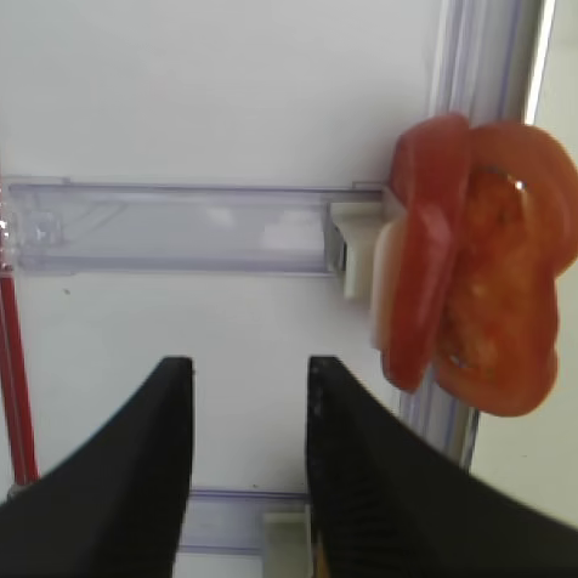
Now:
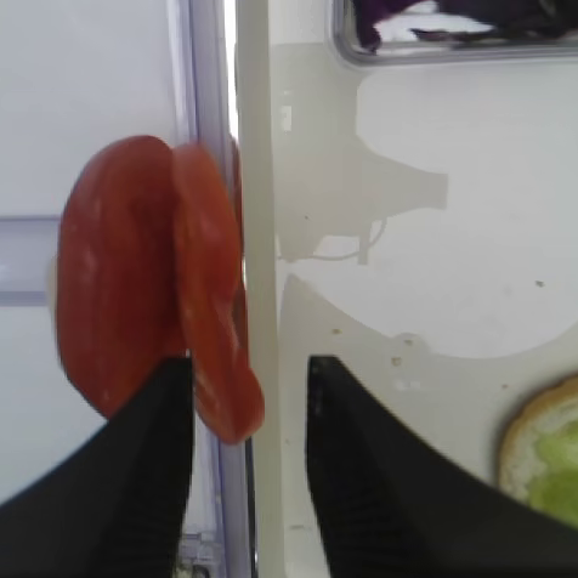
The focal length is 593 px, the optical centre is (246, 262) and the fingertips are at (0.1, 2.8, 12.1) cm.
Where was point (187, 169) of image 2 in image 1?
[537, 148]
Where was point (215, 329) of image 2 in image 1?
[542, 303]
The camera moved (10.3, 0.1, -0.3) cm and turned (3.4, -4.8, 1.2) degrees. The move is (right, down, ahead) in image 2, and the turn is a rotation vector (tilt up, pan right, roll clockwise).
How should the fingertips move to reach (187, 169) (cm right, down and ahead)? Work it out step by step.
Same point in image 1: (537, 148)
Lens distortion: small
Without the rotation = (537, 148) rotated by (-3.4, 4.8, -1.2) degrees = (596, 173)
Disparity in x = 596 - 187 = 409 px
Pixels from centre = 596 - 246 = 350 px
Depth = (focal length × move right - pixels from centre × move ahead) / disparity = (593 × 10.3 - 350 × (-0.3)) / 409 = (6107.9 - (-105)) / 409 = 6212.9 / 409 = 15.2 cm
Right of the camera = (x - centre x) × depth / focal length = (187 - 246) × 15.2 / 593 = -1.5 cm
Down from the camera = (y - centre y) × depth / focal length = (169 - 262) × 15.2 / 593 = -2.4 cm
Offset = (right, down, depth) - fingertips = (-1.5, -2.4, 15.2) - (0.1, 2.8, 12.1) = (-1.6, -5.2, 3.1) cm
Is that point where the fingertips would close? no
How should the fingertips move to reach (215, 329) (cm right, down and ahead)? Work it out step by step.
Same point in image 1: (542, 303)
Lens distortion: small
Without the rotation = (542, 303) rotated by (-3.4, 4.8, -1.2) degrees = (610, 334)
Disparity in x = 610 - 215 = 395 px
Pixels from centre = 610 - 246 = 364 px
Depth = (focal length × move right - pixels from centre × move ahead) / disparity = (593 × 10.3 - 364 × (-0.3)) / 395 = (6107.9 - (-109.2)) / 395 = 6217.1 / 395 = 15.7 cm
Right of the camera = (x - centre x) × depth / focal length = (215 - 246) × 15.7 / 593 = -0.8 cm
Down from the camera = (y - centre y) × depth / focal length = (329 - 262) × 15.7 / 593 = 1.8 cm
Offset = (right, down, depth) - fingertips = (-0.8, 1.8, 15.7) - (0.1, 2.8, 12.1) = (-0.9, -1.0, 3.6) cm
Is that point where the fingertips would close? no
